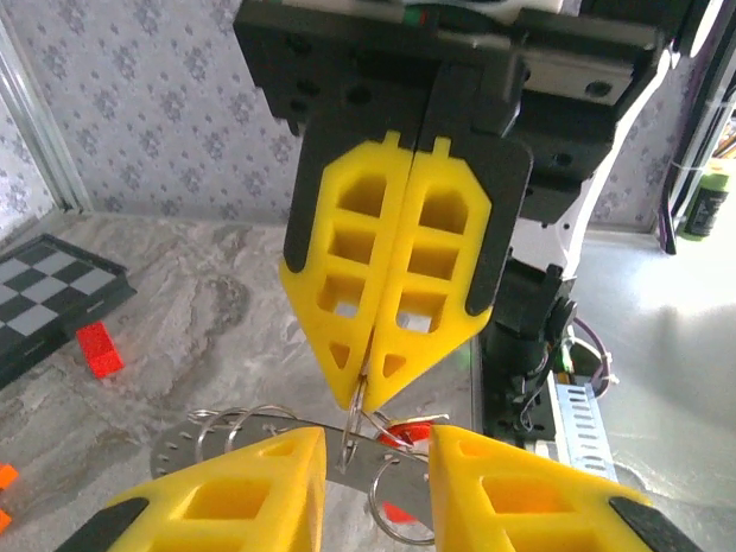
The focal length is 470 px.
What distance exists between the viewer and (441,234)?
107 mm

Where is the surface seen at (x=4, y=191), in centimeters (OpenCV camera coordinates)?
(-59.2, -13.7, 75.1)

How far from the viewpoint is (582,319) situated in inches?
22.88

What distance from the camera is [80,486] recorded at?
1.387 ft

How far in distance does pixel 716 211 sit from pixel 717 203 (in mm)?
14

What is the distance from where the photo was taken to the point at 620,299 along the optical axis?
23.96 inches

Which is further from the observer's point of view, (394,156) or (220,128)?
(220,128)

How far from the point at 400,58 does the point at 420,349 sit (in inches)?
2.72

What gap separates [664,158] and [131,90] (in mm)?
822

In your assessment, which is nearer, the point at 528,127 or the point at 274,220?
the point at 528,127

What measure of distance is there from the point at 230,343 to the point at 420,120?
1.632 feet

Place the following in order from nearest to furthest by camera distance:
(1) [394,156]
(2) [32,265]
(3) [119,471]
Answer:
(1) [394,156]
(3) [119,471]
(2) [32,265]

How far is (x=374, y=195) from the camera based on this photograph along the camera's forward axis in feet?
0.376

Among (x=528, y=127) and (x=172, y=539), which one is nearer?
(x=172, y=539)

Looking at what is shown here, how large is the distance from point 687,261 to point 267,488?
30.38 inches

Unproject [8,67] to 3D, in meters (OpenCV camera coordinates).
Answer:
(-0.558, -0.325, 0.720)

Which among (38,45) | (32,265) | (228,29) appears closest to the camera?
(32,265)

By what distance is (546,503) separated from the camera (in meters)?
0.071

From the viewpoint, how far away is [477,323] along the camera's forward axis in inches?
4.25

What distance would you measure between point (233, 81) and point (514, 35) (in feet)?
2.243

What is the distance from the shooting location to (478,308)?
107 millimetres

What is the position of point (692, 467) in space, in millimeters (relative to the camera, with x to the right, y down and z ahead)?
(303, 178, 428)

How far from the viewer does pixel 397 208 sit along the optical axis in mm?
107
